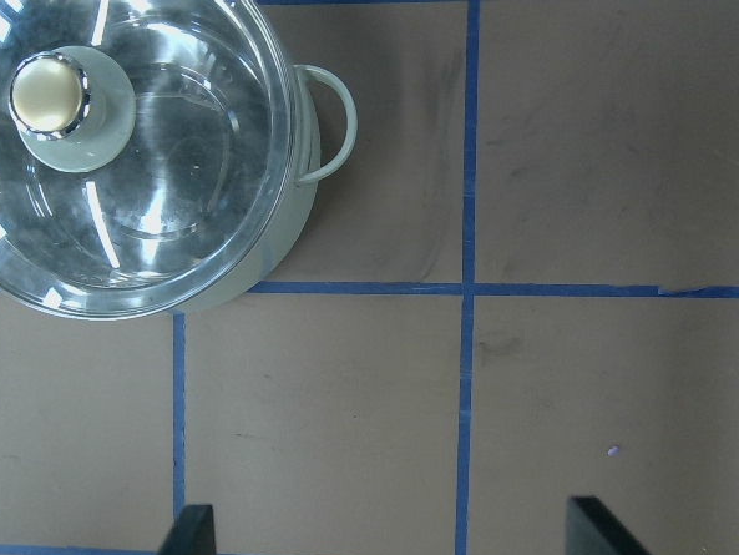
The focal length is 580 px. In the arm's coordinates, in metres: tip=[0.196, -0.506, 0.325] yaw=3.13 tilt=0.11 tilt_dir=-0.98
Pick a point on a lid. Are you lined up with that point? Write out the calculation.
Lid: pixel (178, 187)
Going straight down, the gripper lands at: (383, 367)
Gap right in the picture: about -0.151 m
Gap up in the picture: about 0.144 m
Picture right, in the arm's axes = (cos(yaw), sin(yaw)) = (cos(3.13), sin(3.13)) = (-1.000, 0.012)
Picture up, in the arm's axes = (-sin(yaw), cos(yaw)) = (-0.012, -1.000)
Move = gap right * picture right + gap up * picture up = -0.151 * (-1.000, 0.012) + 0.144 * (-0.012, -1.000) = (0.149, -0.146) m
Target = tip + move = (0.196, -0.506) + (0.149, -0.146) = (0.345, -0.652) m
Length of the move = sqrt(0.149^2 + (-0.146)^2) = 0.209 m
Lined up (within 0.02 m)? 0.209 >= 0.02, so no
